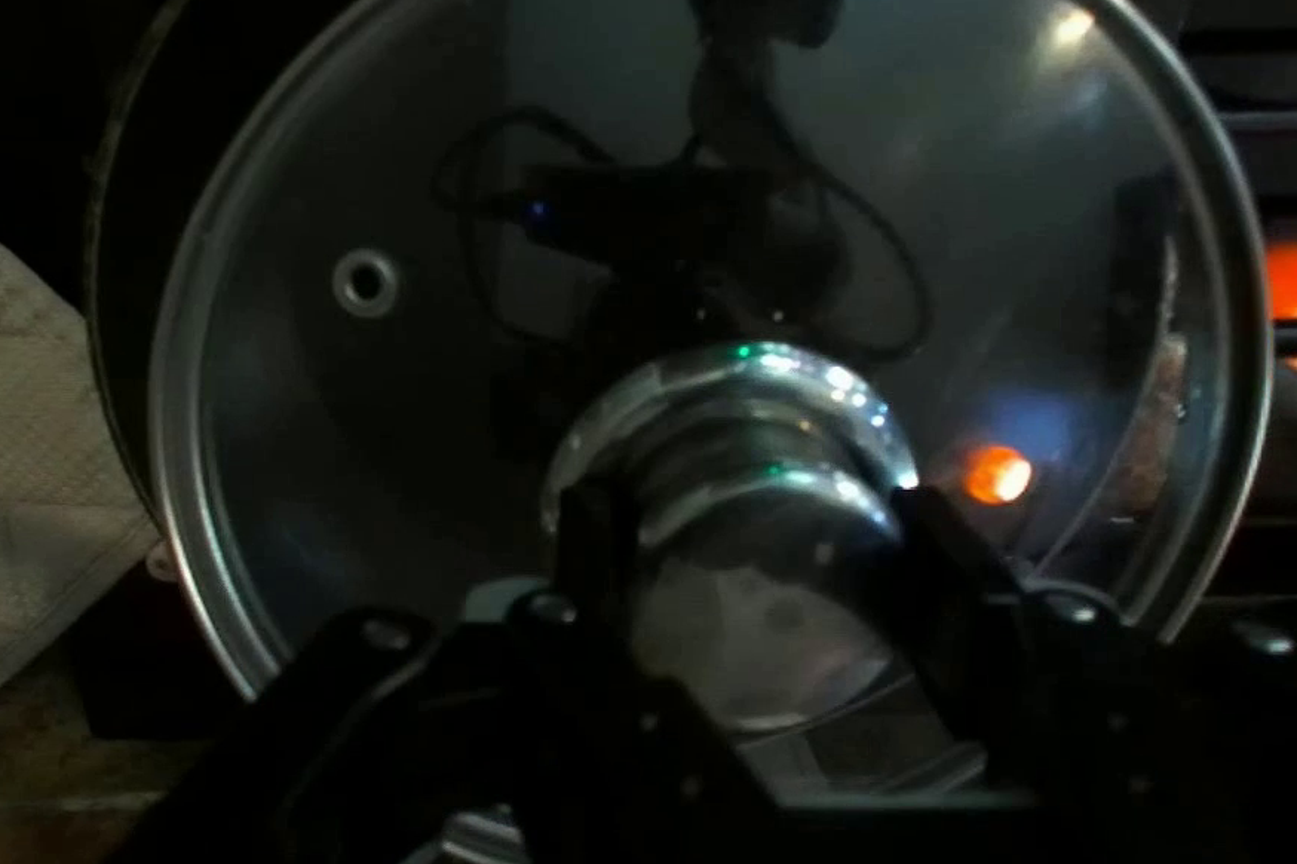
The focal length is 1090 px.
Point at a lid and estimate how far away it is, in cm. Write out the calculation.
Position in the image: (678, 128)
Edge pixels: (162, 316), (1254, 237)
Size in the image = √((1254 - 162)² + (316 - 237)²) = 1095 px
Physical size ≈ 17.8 cm
Depth = focal length × physical size / size in the image = 1090 × 17.8 / 1095 = 17.7 cm
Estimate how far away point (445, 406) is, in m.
0.190
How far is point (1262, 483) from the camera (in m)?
0.219
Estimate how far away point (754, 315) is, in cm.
18.4
